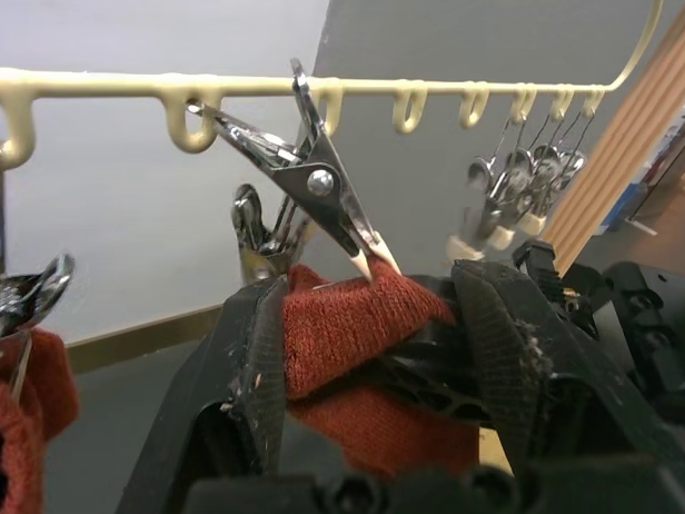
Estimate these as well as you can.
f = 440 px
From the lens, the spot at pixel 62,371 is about 5 inches away.
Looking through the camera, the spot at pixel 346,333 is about 4 inches away.
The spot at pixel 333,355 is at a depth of 4 inches.
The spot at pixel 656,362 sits 5 inches from the camera.
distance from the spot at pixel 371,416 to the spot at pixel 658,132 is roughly 17 inches
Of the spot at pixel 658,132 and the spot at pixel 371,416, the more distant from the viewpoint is the spot at pixel 658,132.
